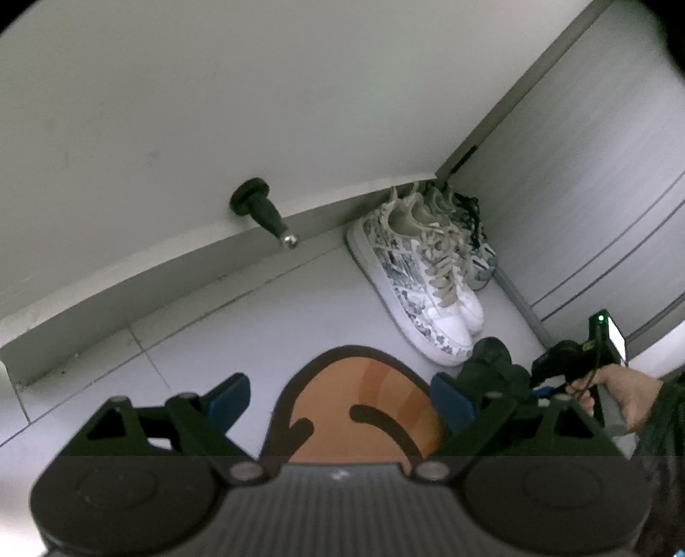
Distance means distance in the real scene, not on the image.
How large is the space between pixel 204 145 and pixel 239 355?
210 mm

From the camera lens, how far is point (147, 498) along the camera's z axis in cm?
4.4

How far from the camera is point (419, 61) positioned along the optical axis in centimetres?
26.5

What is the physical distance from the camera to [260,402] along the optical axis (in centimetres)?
30.0

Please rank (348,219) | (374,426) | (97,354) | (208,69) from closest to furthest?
(208,69) → (97,354) → (374,426) → (348,219)

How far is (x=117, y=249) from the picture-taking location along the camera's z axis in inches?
7.69

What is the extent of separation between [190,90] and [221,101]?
0.029m

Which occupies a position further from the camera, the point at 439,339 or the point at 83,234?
the point at 439,339

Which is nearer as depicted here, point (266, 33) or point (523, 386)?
point (266, 33)

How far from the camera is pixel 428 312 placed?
0.445 meters

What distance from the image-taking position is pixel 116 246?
192 mm

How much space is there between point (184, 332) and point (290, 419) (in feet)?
0.461

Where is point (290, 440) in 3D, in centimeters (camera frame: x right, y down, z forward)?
(-5.0, 13.9, 29.2)

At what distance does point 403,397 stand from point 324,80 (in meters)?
0.372

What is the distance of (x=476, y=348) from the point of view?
46.5 centimetres

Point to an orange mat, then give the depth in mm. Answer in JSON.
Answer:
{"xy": [364, 407], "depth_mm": 359}

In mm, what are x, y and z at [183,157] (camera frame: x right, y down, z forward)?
(-108, -99, 181)

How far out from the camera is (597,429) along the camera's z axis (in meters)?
0.063
